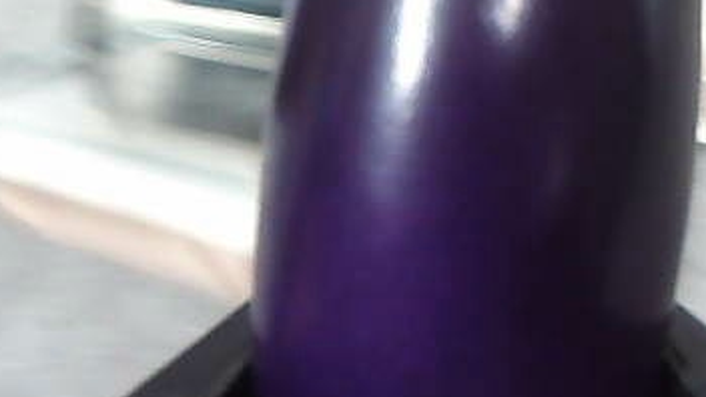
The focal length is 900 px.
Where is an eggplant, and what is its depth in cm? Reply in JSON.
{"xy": [486, 109], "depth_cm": 7.3}
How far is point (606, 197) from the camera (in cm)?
7.7
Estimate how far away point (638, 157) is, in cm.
7.8
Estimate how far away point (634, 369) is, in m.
0.085
